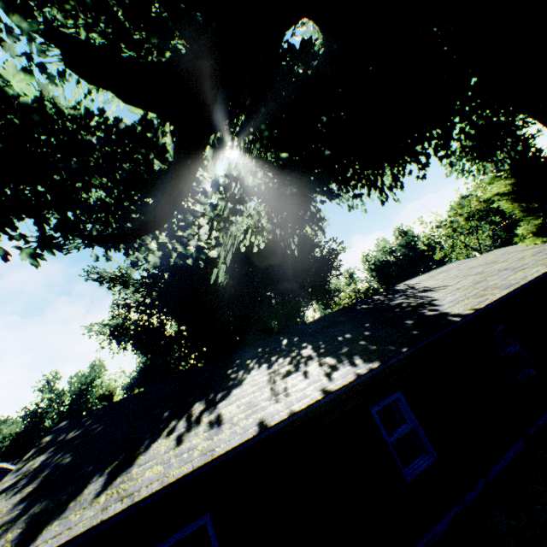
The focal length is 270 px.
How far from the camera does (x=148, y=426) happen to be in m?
6.35

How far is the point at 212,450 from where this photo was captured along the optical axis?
4434mm

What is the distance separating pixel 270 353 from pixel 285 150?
7699mm

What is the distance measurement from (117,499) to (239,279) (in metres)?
22.3

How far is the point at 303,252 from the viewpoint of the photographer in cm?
2345

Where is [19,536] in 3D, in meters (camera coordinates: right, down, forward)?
(-3.56, 3.67, 3.82)

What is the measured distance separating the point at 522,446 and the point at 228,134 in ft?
33.7

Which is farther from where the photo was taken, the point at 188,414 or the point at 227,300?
the point at 227,300

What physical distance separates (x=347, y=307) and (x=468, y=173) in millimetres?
7787

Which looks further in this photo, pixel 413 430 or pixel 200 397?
pixel 413 430

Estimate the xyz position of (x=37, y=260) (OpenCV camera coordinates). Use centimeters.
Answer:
(-518, -29, 599)

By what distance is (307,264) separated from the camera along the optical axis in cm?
2764

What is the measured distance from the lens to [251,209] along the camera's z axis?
1469 cm

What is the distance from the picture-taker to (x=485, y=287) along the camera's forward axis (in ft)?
29.6

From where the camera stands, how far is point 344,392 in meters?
6.59

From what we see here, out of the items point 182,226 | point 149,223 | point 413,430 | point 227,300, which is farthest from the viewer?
point 227,300

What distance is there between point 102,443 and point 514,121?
56.8 ft

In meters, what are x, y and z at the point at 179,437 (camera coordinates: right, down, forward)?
(-1.81, 3.16, 5.28)

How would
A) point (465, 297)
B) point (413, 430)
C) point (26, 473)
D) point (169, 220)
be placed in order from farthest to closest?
1. point (413, 430)
2. point (465, 297)
3. point (26, 473)
4. point (169, 220)

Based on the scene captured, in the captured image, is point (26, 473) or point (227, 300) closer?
point (26, 473)

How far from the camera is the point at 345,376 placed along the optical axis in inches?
221

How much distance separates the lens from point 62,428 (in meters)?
8.31

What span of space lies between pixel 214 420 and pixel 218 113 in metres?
5.62
